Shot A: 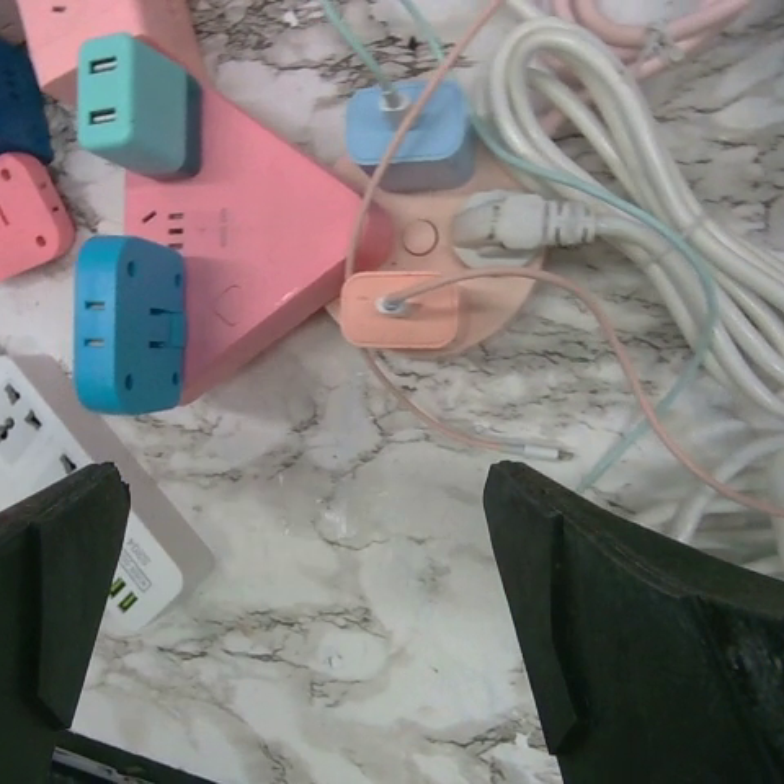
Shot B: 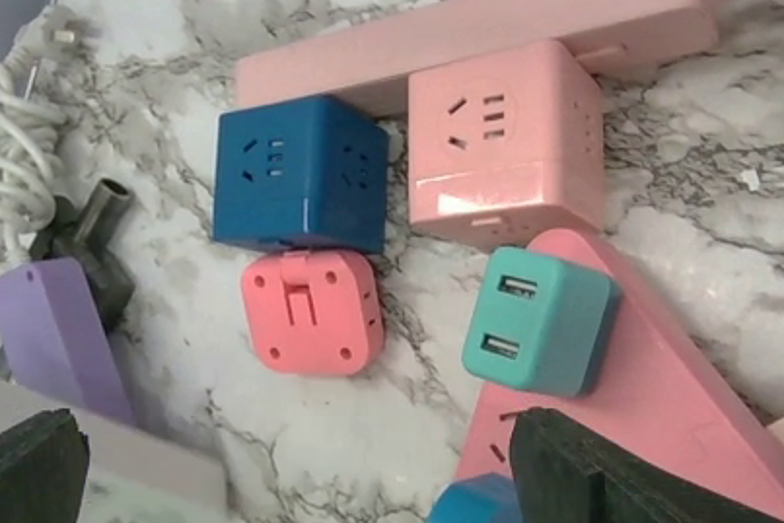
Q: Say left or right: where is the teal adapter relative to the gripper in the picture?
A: Right
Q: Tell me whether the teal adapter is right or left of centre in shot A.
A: Left
